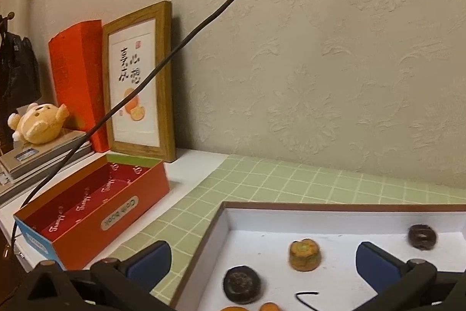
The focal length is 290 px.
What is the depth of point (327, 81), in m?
0.47
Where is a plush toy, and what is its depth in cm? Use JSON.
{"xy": [36, 123], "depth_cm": 57.8}
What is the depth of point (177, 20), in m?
0.53
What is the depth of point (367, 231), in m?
0.34
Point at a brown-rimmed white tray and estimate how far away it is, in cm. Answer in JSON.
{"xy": [230, 227], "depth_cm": 36.9}
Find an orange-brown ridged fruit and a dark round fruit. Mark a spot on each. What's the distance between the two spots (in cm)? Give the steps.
Orange-brown ridged fruit: pixel (303, 254), depth ≈ 29.2 cm
Dark round fruit: pixel (242, 284), depth ≈ 26.2 cm
Difference in the image plane ≈ 6.6 cm
Depth difference = 29.2 − 26.2 = 3.0 cm
Distance = √(difference in the image plane² + depth difference²) = √(6.6² + 3.0²) = 7.2 cm
